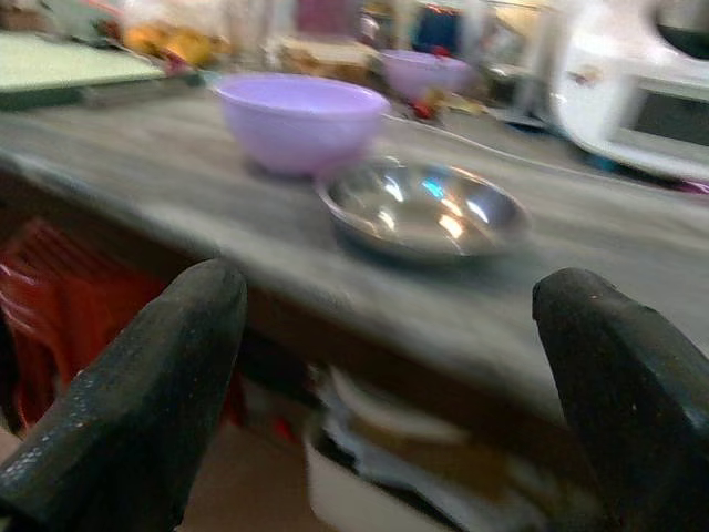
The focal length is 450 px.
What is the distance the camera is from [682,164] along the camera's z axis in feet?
1.592

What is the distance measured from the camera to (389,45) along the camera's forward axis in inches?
33.49

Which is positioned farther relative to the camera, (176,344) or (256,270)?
(256,270)

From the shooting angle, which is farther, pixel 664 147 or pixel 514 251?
pixel 664 147

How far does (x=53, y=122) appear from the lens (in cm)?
48.6

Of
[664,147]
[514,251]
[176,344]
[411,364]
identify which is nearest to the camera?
[176,344]

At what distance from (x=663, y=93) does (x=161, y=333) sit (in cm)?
61.5

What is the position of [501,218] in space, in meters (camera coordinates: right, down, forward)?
(0.108, -0.030, 0.331)

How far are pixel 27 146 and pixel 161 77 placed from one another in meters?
0.325

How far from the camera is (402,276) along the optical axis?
290mm

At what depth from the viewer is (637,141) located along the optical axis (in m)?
0.508

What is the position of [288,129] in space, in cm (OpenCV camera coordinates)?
(-5.2, -10.5, 36.0)

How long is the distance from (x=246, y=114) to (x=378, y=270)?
0.580 feet

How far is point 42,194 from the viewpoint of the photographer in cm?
37.2

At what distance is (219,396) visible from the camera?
0.084m

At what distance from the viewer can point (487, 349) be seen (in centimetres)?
23.5

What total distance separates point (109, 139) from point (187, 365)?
480 millimetres

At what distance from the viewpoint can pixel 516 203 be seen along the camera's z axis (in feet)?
1.084

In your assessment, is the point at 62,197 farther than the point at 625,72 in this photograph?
No

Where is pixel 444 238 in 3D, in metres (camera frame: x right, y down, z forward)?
(0.065, -0.015, 0.323)

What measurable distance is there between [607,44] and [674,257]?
1.050 ft

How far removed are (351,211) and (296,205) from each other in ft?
0.153

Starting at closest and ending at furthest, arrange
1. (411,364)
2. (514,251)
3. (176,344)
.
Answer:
(176,344)
(411,364)
(514,251)
